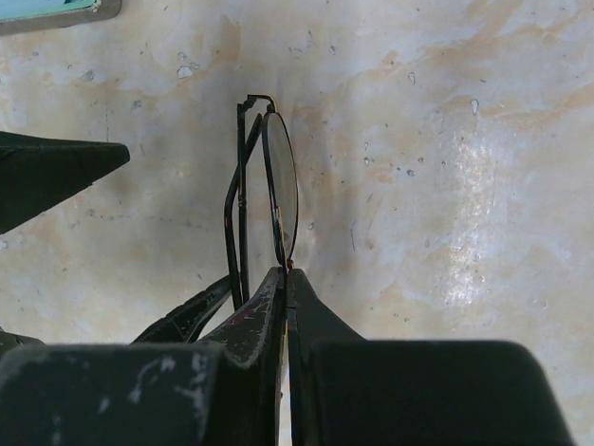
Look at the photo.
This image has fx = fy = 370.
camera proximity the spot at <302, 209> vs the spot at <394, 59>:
the spot at <394, 59>
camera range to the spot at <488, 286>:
180 mm
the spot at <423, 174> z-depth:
174 mm
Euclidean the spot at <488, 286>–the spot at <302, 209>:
99 mm
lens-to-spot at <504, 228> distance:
172 mm
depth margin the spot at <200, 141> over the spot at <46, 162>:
40 mm
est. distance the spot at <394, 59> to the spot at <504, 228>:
93 mm
